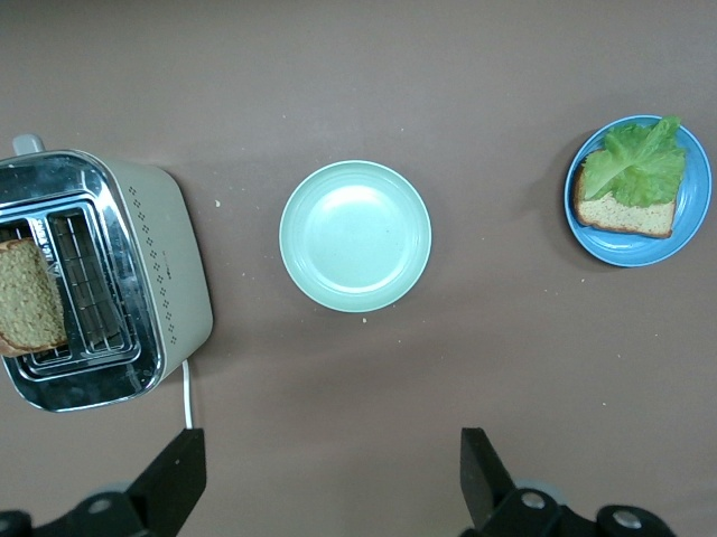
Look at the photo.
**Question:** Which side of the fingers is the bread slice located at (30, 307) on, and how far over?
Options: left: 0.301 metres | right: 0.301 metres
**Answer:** left: 0.301 metres

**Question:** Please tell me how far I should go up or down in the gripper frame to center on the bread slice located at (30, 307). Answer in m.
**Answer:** Up: 0.009 metres

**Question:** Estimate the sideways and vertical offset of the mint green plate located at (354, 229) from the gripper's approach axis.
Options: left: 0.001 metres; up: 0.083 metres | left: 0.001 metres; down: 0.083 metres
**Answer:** left: 0.001 metres; up: 0.083 metres

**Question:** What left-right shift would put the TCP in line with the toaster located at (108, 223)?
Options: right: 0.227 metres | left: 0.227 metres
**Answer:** left: 0.227 metres

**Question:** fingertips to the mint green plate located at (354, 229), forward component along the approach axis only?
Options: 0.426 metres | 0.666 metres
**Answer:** 0.426 metres

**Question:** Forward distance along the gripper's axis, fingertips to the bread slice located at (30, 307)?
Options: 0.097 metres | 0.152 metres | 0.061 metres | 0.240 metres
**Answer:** 0.240 metres

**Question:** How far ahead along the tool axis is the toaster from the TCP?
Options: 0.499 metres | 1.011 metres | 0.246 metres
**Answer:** 0.246 metres

